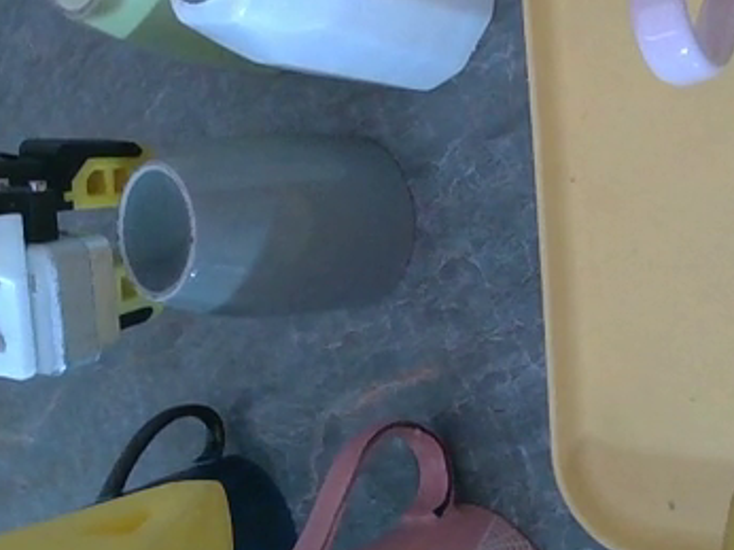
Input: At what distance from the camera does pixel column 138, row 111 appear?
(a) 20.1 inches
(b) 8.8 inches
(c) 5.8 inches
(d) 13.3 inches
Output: (a) 20.1 inches
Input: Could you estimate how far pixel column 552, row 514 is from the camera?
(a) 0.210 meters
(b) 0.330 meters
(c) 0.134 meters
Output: (b) 0.330 meters
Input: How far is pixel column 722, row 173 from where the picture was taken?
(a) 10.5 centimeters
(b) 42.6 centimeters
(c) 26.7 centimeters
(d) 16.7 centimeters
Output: (c) 26.7 centimeters
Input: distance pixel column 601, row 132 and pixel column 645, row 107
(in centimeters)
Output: 2.0 centimeters
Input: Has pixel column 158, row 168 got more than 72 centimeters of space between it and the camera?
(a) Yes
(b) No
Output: (b) No
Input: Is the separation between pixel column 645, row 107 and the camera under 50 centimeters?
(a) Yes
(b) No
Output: (a) Yes
